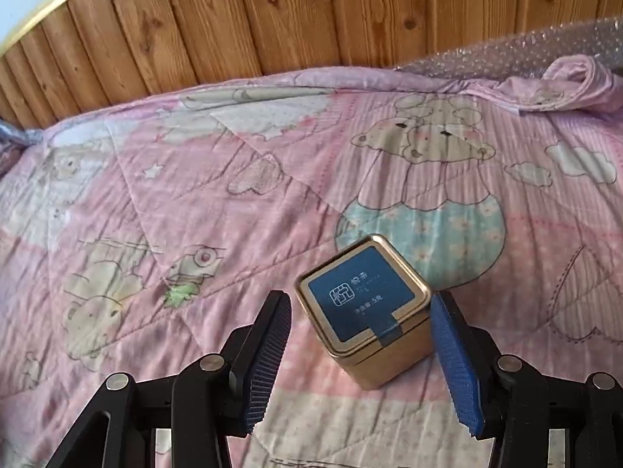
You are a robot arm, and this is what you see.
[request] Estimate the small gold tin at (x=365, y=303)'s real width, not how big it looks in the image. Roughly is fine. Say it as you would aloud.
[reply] five centimetres
